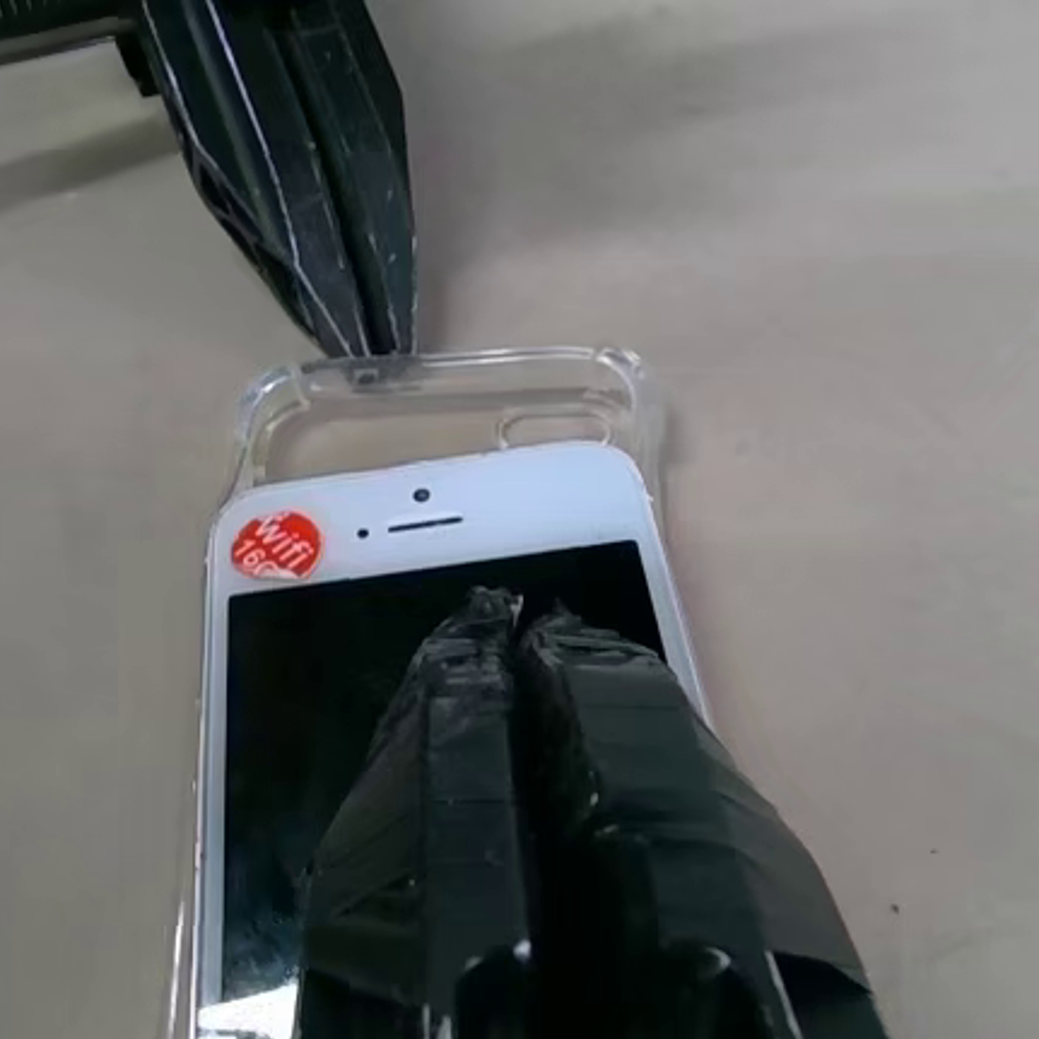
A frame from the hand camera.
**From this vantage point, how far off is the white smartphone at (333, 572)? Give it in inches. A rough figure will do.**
roughly 5 in

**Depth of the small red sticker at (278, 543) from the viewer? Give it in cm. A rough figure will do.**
roughly 12 cm

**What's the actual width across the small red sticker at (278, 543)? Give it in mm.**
roughly 12 mm

